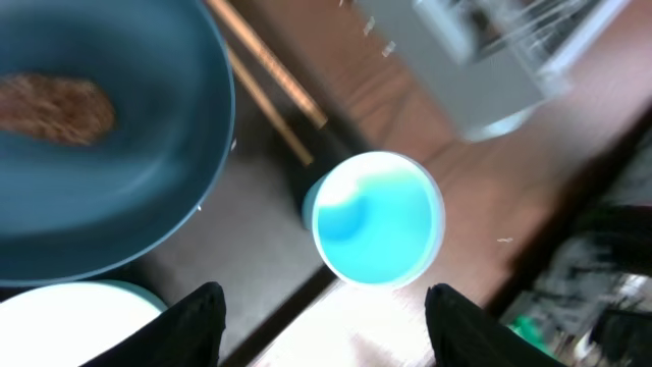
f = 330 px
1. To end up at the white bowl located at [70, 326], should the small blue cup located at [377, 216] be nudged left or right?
Left.
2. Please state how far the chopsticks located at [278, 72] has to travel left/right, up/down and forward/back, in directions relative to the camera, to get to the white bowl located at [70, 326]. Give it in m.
Left 0.119 m / down 0.172 m / back 0.055 m.
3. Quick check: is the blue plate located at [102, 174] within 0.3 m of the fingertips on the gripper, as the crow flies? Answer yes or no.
Yes.
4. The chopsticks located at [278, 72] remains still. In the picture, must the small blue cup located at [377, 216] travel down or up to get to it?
Up.
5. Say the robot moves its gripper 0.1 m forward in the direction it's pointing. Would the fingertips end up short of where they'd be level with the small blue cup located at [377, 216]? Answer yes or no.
Yes.
